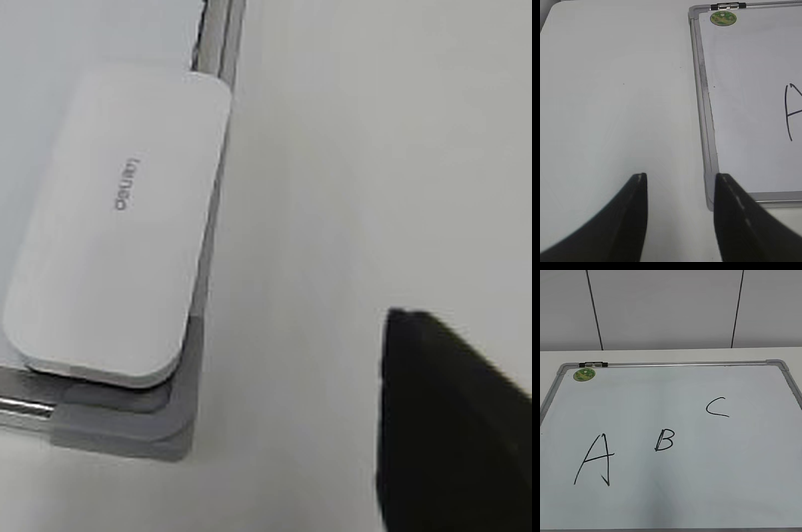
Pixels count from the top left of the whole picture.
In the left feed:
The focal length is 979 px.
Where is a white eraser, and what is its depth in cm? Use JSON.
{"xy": [120, 223], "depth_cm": 34.3}
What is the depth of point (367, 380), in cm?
35.8
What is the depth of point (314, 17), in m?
0.465
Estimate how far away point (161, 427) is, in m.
0.323
